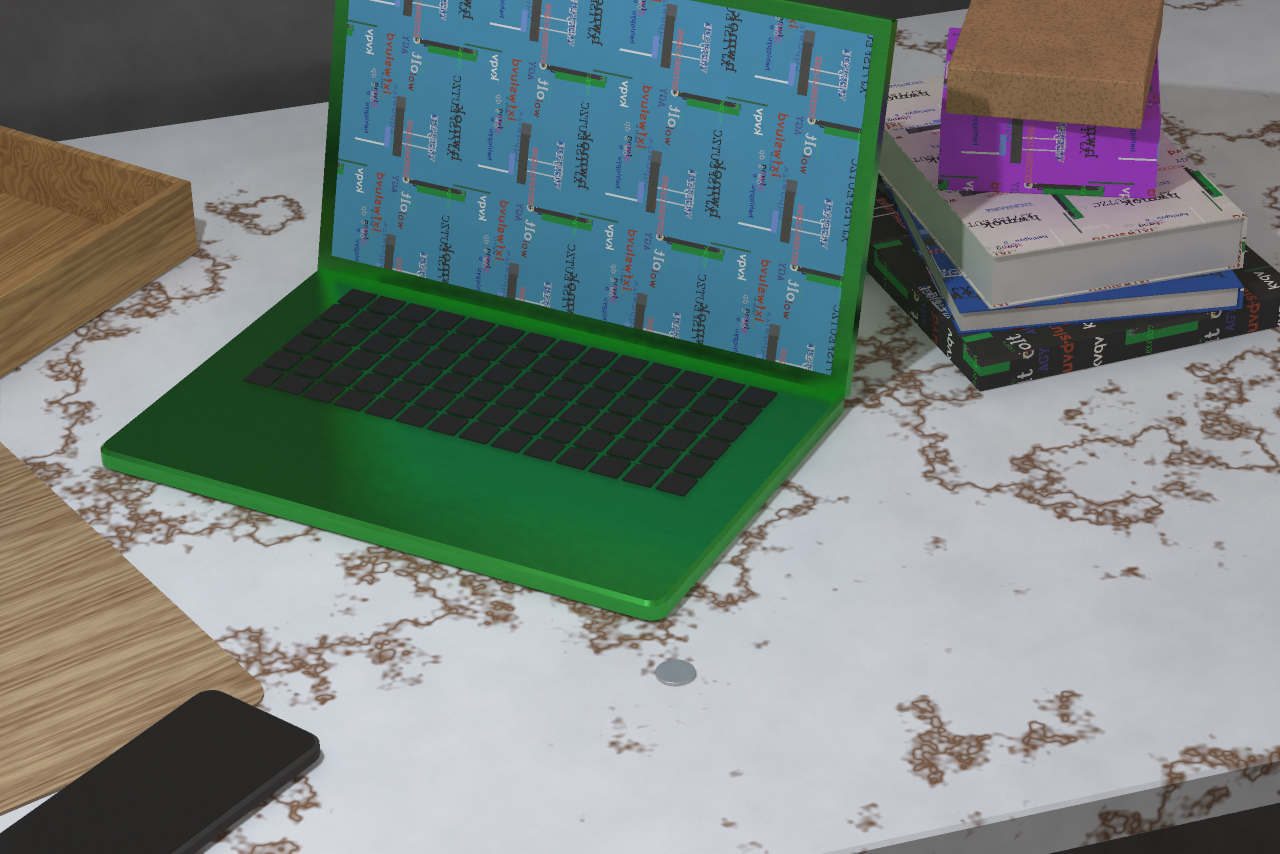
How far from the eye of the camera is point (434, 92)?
1671mm

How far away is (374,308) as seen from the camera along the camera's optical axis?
1690 millimetres

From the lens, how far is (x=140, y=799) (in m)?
1.33

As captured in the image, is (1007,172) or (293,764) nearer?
(293,764)

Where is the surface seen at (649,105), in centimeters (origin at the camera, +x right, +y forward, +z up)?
(0.5, 161.4, 17.0)

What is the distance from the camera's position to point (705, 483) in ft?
5.03

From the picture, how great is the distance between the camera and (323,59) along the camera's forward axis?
6.448ft

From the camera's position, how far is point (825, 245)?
158.8 cm

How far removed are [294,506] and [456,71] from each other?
0.28 meters

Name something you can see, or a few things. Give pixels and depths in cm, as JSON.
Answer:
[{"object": "box", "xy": [1056, 60], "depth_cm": 164.6}, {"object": "laptop", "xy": [556, 290], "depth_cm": 166.7}]

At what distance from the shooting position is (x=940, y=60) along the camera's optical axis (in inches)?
78.22

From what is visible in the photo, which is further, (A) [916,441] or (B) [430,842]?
(A) [916,441]

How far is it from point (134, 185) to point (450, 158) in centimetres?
21.1

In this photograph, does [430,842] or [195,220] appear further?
[195,220]

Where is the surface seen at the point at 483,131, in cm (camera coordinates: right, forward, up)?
(-8.5, 166.3, 16.1)

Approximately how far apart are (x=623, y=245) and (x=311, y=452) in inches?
8.24

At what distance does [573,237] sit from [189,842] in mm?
477

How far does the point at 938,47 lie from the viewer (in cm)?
200.4
